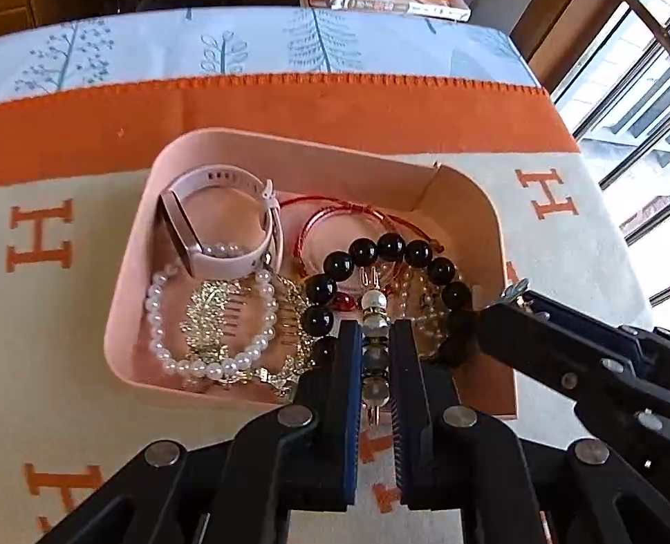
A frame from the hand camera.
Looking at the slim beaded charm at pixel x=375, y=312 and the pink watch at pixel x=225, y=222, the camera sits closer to the slim beaded charm.
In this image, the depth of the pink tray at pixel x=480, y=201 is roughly 218 millimeters.
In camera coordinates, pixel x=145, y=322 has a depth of 195 millimeters.
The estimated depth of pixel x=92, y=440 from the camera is 174 millimeters.
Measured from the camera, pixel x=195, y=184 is 225 millimeters away.
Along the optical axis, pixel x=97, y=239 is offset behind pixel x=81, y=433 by 39 millimeters.
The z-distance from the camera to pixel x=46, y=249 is 203 millimeters.
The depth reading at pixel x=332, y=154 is 213 millimeters.
